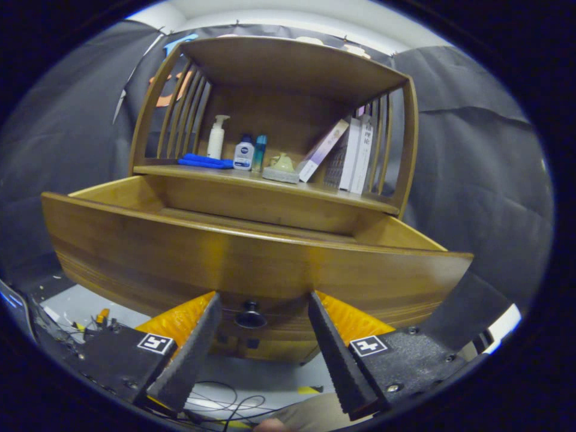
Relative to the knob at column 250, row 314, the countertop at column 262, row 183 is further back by 0.182 m.
